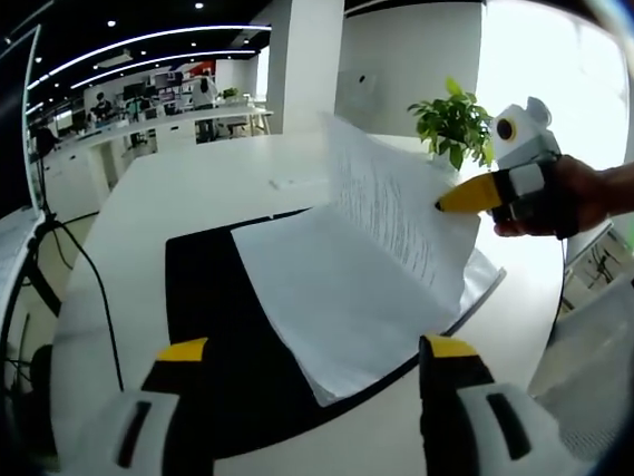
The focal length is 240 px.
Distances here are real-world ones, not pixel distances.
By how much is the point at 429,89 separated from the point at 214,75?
588.9 centimetres

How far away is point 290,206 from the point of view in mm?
440

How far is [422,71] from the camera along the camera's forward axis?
6.898 ft

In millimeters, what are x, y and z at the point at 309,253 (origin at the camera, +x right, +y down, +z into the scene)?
(-11, 21, 325)

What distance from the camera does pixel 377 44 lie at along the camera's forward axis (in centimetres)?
240.7

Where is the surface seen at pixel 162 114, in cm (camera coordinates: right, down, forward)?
(-201.1, -159.6, 224.8)

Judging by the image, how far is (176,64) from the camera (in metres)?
4.237

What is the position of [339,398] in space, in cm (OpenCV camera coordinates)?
(1.9, 13.8, 16.8)

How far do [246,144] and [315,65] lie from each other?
2.299 metres

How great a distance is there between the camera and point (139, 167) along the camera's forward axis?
625mm

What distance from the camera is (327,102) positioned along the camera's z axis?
2.717m

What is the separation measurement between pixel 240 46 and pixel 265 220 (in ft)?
24.033

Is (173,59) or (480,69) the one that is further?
(173,59)

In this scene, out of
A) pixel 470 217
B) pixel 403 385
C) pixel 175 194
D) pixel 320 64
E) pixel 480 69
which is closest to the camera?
pixel 470 217

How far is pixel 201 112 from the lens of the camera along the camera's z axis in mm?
2365

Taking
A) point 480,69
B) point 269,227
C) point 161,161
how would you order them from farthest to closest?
1. point 480,69
2. point 161,161
3. point 269,227

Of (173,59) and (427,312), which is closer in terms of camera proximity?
(427,312)

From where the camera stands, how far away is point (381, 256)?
320mm

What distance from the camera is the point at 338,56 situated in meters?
2.356

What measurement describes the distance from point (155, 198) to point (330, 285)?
44.2 centimetres

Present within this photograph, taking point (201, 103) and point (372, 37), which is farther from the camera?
point (201, 103)

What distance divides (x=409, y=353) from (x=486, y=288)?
17.2cm

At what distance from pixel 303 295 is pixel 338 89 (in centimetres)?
388.3
